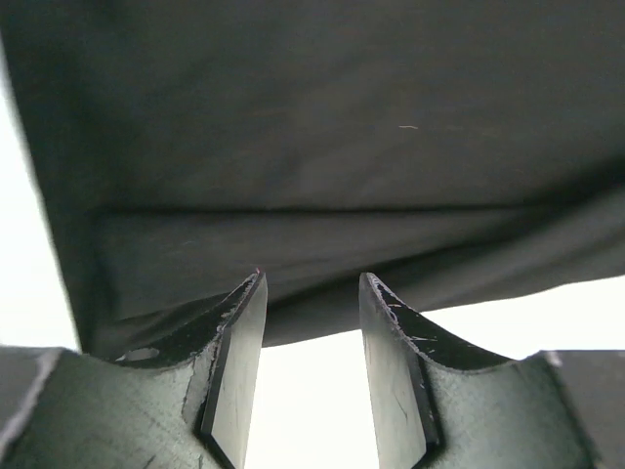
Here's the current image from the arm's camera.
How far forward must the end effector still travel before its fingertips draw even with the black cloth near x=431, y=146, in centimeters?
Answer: 11.9 centimeters
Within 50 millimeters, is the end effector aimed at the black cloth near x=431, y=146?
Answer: no
